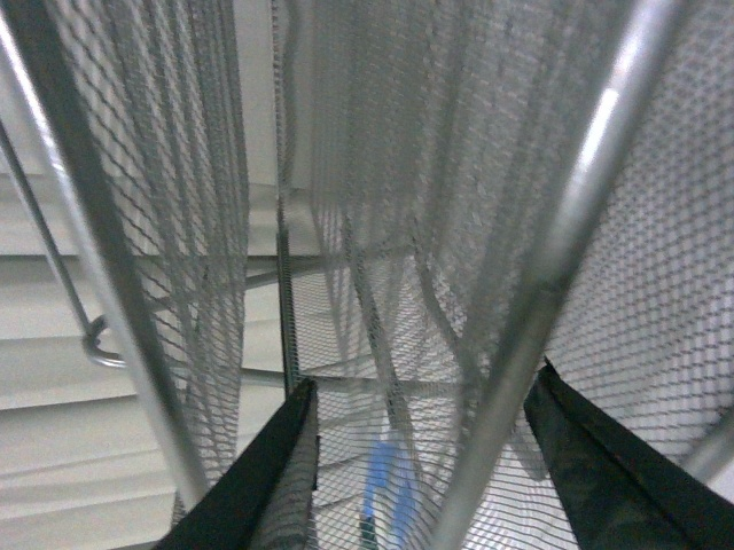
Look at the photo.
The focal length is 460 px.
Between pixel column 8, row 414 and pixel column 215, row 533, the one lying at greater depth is pixel column 8, row 414.
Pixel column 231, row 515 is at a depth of 6 cm.
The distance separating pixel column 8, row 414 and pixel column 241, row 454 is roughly 55 cm.
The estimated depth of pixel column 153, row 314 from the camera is 8 cm.
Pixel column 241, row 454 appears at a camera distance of 7 cm.
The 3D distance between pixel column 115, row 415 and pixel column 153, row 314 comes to 52 cm.
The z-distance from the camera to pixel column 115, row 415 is 51 cm.
